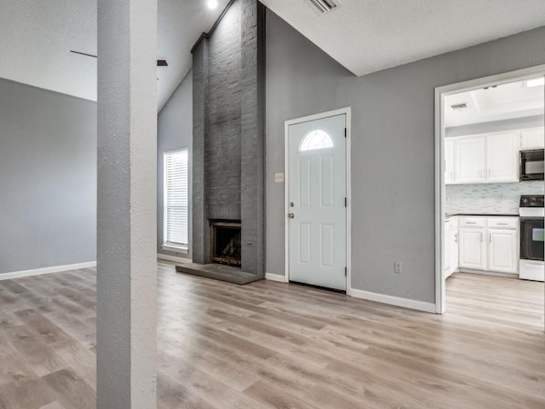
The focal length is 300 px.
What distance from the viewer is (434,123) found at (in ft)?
10.1

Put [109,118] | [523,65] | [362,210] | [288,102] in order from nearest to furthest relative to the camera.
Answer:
[109,118]
[523,65]
[362,210]
[288,102]

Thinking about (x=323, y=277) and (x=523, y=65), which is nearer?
(x=523, y=65)

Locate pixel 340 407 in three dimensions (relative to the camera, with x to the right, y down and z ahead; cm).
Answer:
(37, 110, 160)

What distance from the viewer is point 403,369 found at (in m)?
1.98

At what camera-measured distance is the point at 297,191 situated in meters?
4.19

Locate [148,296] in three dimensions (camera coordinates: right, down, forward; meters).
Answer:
(-0.52, 0.38, 1.23)

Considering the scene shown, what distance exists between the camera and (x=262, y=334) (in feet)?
8.29

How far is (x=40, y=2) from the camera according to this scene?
148 inches

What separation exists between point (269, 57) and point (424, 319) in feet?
13.2

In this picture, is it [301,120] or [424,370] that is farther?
[301,120]

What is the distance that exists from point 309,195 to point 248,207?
3.29 ft

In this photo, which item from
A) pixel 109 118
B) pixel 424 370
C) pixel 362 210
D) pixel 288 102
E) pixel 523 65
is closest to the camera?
pixel 109 118

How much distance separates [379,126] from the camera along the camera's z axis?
3.45 meters

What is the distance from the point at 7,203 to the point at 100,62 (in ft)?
15.2

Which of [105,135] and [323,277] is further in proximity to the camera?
[323,277]

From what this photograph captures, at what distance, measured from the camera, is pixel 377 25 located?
257cm

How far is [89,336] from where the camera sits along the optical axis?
250 centimetres

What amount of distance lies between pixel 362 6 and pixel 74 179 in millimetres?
5191

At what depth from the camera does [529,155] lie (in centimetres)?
470

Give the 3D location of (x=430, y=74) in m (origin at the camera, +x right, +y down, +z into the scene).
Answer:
(1.63, -1.34, 3.12)

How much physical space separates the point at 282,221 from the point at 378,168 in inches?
60.9

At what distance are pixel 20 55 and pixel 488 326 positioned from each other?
658cm
